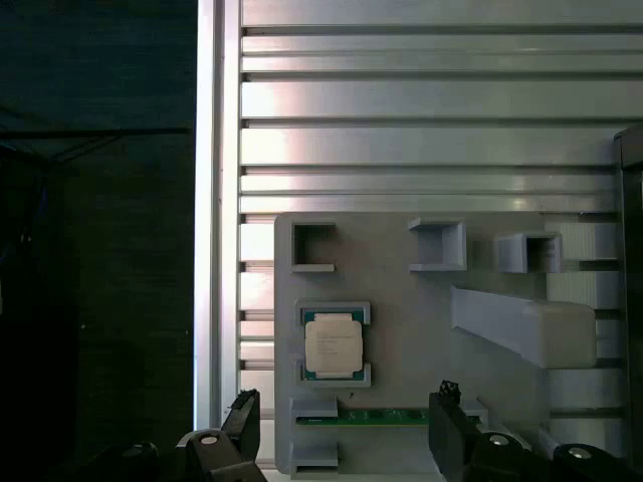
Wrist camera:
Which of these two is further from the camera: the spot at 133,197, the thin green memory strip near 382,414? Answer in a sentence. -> Of the spot at 133,197 and the thin green memory strip near 382,414, the one farther from the camera is the spot at 133,197.
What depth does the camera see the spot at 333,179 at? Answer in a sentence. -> From the lens, the spot at 333,179 is about 32.1 centimetres away.
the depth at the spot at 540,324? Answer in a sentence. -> In camera coordinates, the spot at 540,324 has a depth of 17.9 centimetres.
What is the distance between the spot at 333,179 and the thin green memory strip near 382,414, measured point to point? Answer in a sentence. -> The vector from the spot at 333,179 to the thin green memory strip near 382,414 has a length of 18.7 centimetres.
